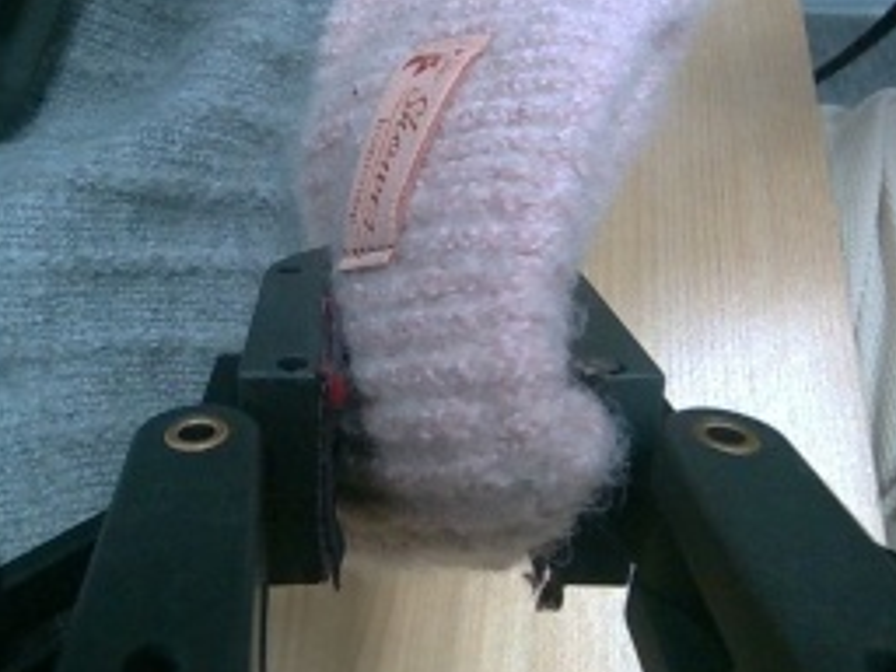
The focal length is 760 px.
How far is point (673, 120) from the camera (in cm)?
25.0
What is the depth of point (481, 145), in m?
0.091
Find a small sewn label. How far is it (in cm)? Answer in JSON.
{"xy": [425, 78], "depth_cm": 10.1}
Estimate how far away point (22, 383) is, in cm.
12.0
